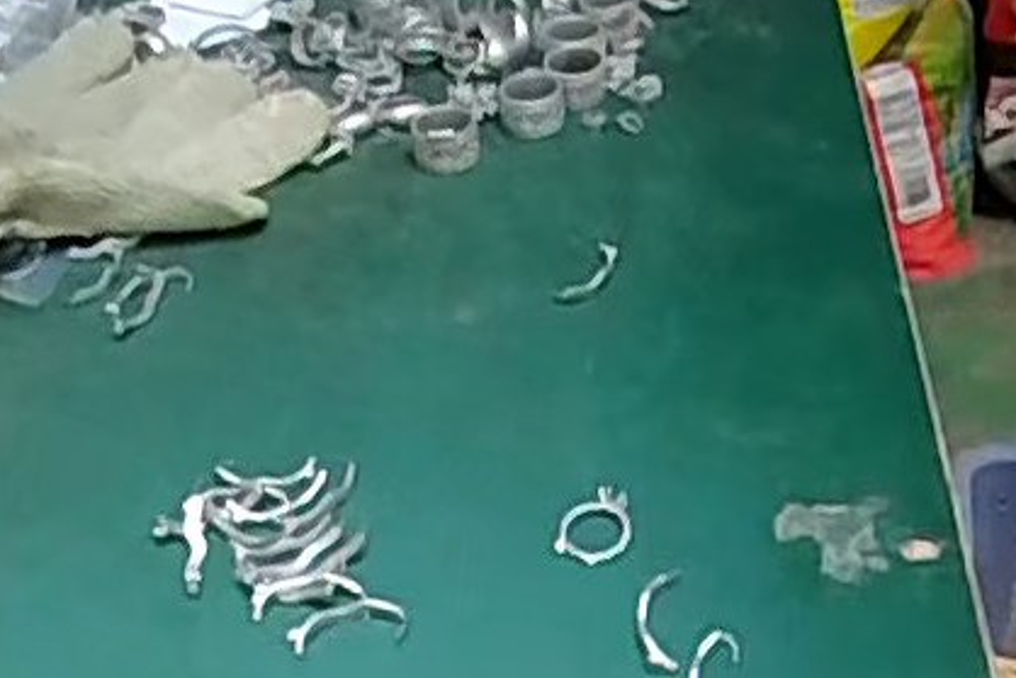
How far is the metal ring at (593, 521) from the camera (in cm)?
46.1
